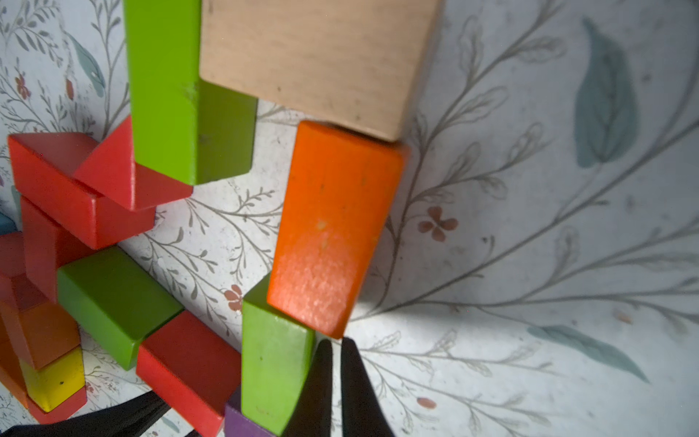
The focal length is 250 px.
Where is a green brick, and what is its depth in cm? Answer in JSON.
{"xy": [113, 298], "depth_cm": 13.7}
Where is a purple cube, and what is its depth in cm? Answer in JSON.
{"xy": [234, 421], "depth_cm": 11.6}
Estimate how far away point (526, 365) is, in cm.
9.0
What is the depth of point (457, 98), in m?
0.07
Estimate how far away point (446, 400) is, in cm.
10.7
